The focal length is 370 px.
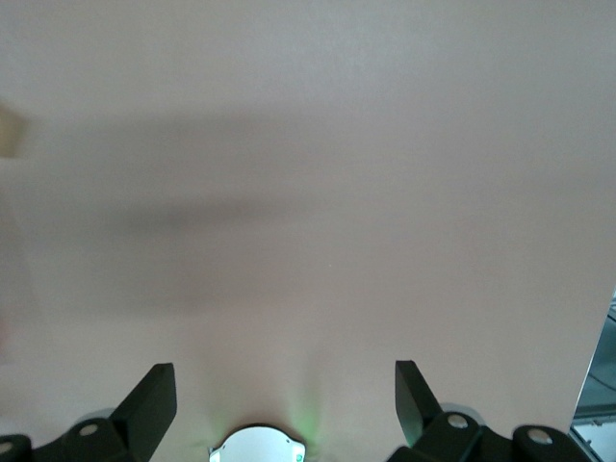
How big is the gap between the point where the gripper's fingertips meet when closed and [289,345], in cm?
51.4

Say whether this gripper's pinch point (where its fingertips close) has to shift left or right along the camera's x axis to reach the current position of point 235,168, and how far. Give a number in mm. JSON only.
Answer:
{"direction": "left", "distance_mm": 97}

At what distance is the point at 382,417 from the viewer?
74.4 centimetres

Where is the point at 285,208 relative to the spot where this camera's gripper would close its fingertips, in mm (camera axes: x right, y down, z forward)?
(-27, -96, 401)

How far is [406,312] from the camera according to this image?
2.145ft

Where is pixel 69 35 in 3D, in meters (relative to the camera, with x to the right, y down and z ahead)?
(-0.298, -0.245, 0.456)

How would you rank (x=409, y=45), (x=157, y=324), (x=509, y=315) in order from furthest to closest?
1. (x=509, y=315)
2. (x=157, y=324)
3. (x=409, y=45)

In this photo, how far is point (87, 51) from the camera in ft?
1.525

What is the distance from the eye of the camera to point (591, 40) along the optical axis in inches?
20.15

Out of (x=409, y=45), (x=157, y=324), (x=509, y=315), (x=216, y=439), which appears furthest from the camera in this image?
(x=216, y=439)

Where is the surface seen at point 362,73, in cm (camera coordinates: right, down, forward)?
(7.1, -21.6, 50.3)

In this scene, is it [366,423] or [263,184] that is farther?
[366,423]

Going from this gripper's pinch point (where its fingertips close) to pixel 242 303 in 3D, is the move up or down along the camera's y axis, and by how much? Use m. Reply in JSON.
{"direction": "down", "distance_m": 0.058}

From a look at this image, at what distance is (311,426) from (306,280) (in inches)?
13.07

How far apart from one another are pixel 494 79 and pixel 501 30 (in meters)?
0.061

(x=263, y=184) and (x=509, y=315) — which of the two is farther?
(x=509, y=315)

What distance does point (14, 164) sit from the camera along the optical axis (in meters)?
0.507

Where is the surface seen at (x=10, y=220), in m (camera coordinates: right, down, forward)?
(-0.435, -0.017, 0.534)

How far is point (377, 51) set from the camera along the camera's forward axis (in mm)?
494

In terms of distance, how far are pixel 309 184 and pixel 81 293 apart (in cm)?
40.0

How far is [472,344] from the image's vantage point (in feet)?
2.276

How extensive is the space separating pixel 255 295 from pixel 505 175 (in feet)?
1.442

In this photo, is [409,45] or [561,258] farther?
[561,258]

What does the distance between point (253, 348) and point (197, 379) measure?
0.397ft

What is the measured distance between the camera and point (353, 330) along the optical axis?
0.659 metres

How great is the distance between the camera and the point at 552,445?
0.300ft

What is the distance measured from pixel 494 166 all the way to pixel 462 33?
198 millimetres
